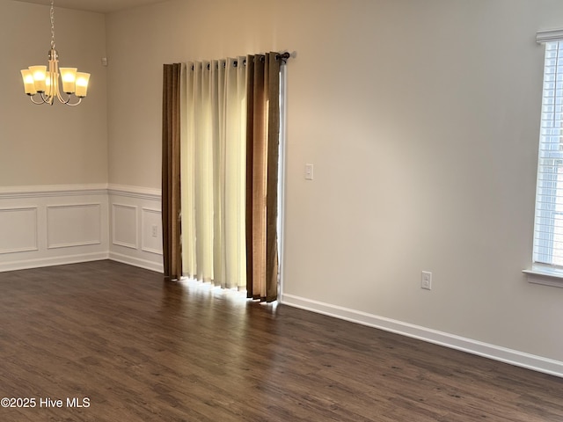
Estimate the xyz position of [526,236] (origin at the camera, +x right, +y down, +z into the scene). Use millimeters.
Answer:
(1608, 165, 3994)

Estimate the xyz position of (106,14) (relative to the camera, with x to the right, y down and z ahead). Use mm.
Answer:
(-2100, -2364, 7320)

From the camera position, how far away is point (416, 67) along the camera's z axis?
4.50m

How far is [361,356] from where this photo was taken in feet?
13.8

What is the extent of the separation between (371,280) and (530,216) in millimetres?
1376

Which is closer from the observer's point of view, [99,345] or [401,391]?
[401,391]

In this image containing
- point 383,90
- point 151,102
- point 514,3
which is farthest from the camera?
point 151,102

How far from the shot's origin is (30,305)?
537cm

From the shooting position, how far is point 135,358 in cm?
410

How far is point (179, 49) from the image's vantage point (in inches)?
251

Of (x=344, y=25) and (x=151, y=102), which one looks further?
(x=151, y=102)

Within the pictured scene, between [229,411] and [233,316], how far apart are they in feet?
5.95

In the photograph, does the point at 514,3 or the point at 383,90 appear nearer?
the point at 514,3

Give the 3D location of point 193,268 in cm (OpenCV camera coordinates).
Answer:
(-91, 60, 630)

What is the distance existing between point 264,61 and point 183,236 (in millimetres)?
2030

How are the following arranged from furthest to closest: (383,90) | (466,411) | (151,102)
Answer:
(151,102)
(383,90)
(466,411)

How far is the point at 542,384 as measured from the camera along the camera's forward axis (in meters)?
3.75

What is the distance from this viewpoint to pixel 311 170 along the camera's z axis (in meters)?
5.24

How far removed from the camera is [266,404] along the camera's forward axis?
340 cm

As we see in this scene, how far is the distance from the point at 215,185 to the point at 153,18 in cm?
214

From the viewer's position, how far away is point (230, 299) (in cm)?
567

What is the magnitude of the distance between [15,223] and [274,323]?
3.55 meters

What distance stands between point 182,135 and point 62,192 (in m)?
1.88
